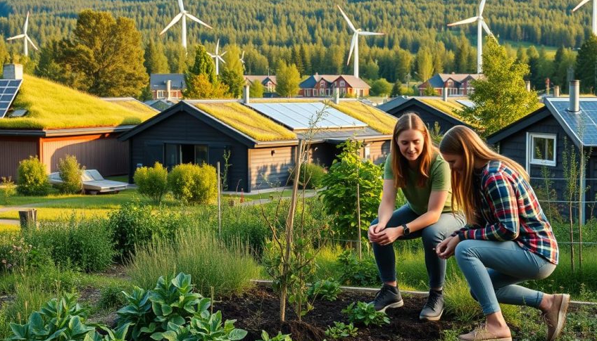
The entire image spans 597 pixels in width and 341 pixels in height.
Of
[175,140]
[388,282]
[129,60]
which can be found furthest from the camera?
[129,60]

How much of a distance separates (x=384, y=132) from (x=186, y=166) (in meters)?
13.1

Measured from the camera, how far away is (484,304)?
5.38 m

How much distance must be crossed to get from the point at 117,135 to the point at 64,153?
3.10 metres

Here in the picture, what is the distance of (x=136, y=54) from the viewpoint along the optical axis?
6819 cm

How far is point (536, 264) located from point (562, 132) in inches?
677

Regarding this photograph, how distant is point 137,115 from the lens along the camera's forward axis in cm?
3526

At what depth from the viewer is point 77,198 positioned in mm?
25730

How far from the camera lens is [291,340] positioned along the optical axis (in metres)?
5.12

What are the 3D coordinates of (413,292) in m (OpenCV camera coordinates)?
(1.03, 1.10, 7.02)

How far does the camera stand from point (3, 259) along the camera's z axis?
10.1 metres

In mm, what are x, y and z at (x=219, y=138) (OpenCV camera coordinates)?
(-2951, -1206, 28901)

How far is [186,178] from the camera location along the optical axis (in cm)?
2376

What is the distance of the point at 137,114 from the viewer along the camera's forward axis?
116 ft

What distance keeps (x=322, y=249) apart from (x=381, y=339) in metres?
4.57

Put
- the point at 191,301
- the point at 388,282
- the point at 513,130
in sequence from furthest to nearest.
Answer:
the point at 513,130
the point at 388,282
the point at 191,301

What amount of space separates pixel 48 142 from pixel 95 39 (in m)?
36.9

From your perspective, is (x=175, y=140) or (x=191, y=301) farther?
(x=175, y=140)

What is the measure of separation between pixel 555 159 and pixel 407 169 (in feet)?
56.2

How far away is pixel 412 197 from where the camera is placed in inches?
238

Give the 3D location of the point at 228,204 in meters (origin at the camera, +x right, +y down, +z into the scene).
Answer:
(-1.31, 0.63, 14.55)

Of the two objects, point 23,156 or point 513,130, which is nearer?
point 513,130

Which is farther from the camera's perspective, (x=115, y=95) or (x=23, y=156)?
(x=115, y=95)
